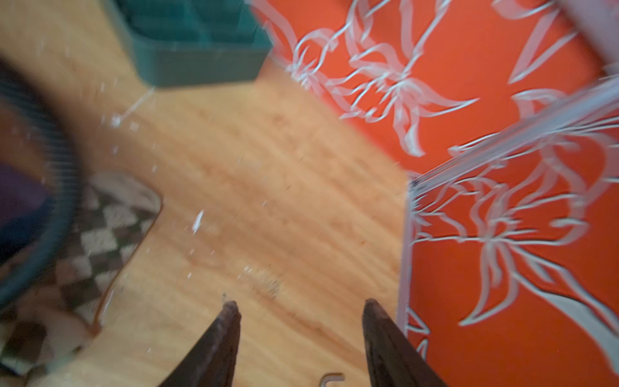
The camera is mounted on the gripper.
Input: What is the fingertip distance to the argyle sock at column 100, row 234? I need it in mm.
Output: 273 mm
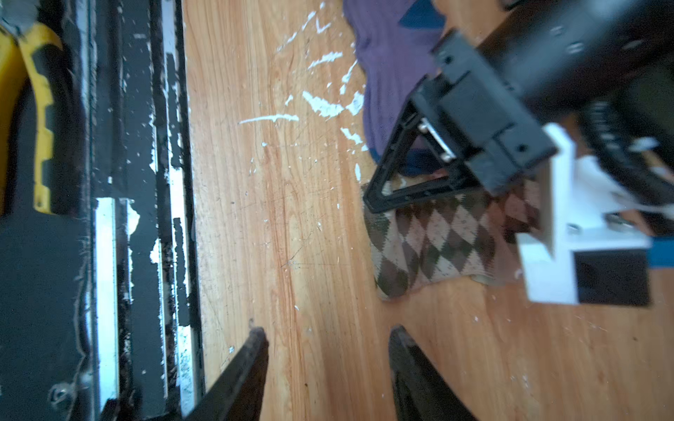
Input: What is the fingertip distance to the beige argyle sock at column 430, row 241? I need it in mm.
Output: 153 mm
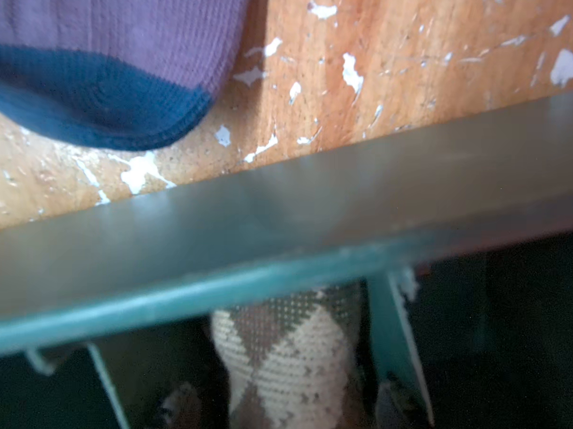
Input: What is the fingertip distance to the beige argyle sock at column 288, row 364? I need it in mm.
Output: 19 mm
